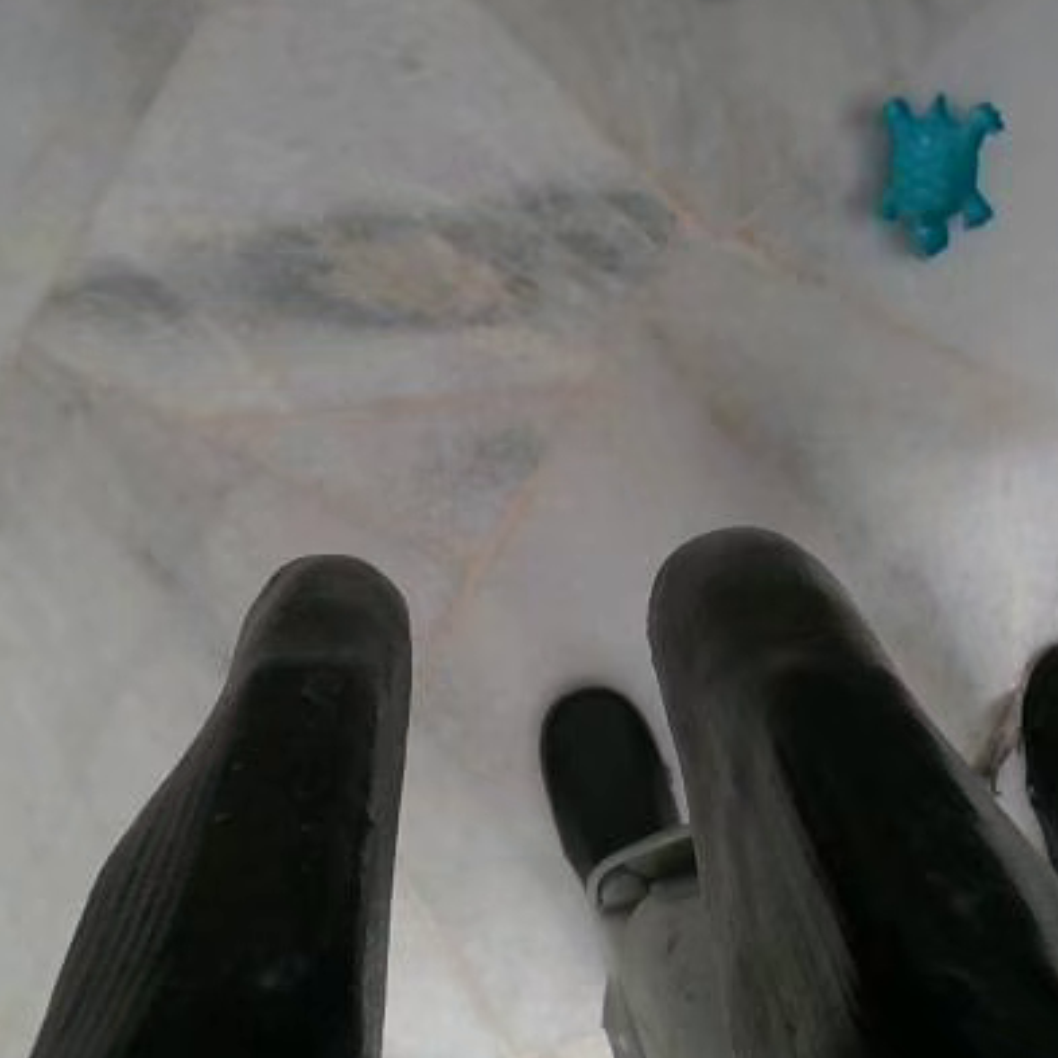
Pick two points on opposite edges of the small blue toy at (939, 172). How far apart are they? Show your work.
Physical size ~ 9.0 cm
Edge pixels: (935, 255), (944, 96)
Size in pixels = sqrt((944 - 935)**2 + (255 - 96)**2) = 159 px
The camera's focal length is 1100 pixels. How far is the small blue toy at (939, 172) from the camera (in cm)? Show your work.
Depth = focal length * physical size / size in pixels = 1100 * 9.0 / 159 = 62.3 cm
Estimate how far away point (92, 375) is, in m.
0.661
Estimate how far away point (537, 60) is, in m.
0.647
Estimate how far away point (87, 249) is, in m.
0.661
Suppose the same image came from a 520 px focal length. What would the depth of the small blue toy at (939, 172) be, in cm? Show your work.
Depth = focal length * physical size / size in pixels = 520 * 9.0 / 159 = 29.4 cm
